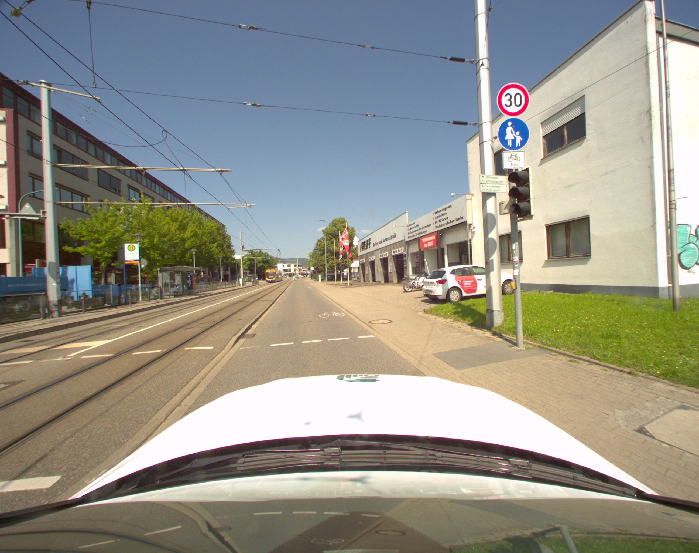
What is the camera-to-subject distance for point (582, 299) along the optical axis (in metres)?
7.42

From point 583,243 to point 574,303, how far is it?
4.52 m

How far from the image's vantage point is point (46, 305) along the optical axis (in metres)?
10.6

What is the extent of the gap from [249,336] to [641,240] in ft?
38.9

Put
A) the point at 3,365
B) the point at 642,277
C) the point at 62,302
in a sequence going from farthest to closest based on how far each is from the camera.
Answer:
the point at 62,302 > the point at 642,277 > the point at 3,365

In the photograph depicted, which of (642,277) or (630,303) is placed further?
(642,277)

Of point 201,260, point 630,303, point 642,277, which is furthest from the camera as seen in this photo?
point 201,260

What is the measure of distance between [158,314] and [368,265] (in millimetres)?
28780

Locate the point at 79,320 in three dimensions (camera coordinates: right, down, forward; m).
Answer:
(-9.91, 1.61, 9.44)

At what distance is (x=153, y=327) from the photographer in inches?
331

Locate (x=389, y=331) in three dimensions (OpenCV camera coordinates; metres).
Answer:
(0.91, 1.43, 6.74)

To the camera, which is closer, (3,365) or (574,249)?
(3,365)

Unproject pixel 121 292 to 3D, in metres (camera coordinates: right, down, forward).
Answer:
(-12.70, 0.93, 14.25)

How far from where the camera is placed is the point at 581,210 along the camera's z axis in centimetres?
954

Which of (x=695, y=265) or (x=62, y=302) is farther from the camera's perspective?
(x=62, y=302)

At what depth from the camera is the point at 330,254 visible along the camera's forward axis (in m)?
49.2

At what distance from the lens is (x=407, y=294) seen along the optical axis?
50.2 feet

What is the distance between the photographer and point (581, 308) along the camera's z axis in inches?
252

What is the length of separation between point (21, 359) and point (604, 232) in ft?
51.9

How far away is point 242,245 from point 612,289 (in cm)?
4910

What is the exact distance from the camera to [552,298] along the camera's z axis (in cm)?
820

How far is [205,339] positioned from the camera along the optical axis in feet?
20.7

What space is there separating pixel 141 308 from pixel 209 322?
6896 millimetres
